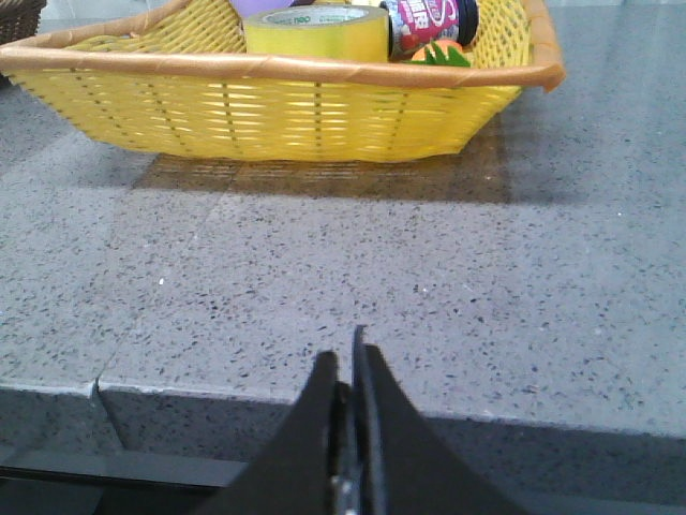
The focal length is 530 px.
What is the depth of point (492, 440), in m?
0.174
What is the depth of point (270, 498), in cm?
6.5
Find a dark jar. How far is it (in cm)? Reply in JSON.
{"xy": [429, 21], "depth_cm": 44.9}
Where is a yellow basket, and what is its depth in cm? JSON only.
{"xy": [269, 102], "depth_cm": 26.5}
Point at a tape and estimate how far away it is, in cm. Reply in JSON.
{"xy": [316, 32], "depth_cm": 36.4}
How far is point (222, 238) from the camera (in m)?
0.264
